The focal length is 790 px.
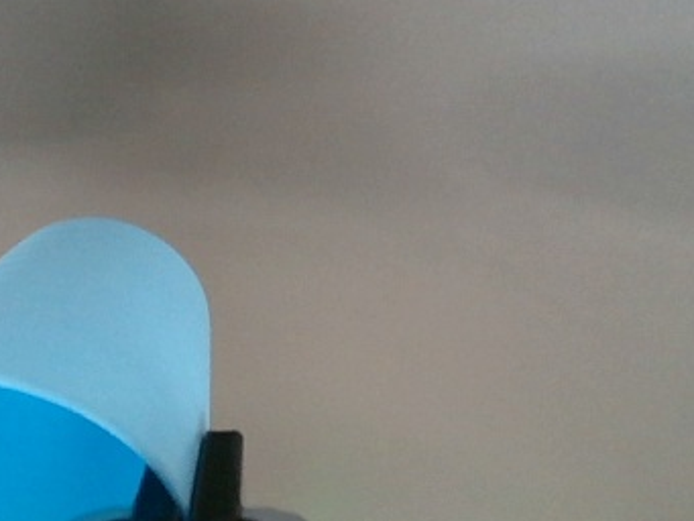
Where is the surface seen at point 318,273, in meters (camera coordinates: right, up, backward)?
(-0.016, -0.006, -0.418)

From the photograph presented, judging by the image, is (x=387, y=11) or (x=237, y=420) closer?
(x=387, y=11)

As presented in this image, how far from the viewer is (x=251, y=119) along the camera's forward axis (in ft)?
1.197

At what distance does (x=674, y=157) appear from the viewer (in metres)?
0.349

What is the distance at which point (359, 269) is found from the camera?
412mm

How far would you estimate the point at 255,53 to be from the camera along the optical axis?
1.125 feet

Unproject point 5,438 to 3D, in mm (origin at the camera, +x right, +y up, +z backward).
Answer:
(-88, -46, -198)

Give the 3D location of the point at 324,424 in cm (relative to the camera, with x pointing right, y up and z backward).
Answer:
(-1.5, -9.8, -49.2)

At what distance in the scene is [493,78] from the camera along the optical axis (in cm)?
33.6

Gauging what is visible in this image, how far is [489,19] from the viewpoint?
0.320 meters

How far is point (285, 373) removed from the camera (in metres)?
0.469

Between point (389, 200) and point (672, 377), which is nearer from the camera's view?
point (389, 200)

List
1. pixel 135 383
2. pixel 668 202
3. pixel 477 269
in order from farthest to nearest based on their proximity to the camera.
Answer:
pixel 477 269 > pixel 668 202 > pixel 135 383

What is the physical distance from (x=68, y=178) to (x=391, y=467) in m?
0.264

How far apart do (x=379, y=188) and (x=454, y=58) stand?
0.246 feet

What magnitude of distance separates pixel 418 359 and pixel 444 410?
42 mm

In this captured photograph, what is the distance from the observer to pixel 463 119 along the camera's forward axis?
1.149ft

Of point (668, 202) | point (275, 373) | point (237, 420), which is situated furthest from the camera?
point (237, 420)

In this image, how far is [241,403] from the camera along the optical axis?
49.2 centimetres

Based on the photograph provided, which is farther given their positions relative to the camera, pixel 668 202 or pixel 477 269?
pixel 477 269

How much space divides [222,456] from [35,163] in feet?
0.989

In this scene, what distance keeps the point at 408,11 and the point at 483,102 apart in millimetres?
53

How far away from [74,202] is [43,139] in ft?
0.132
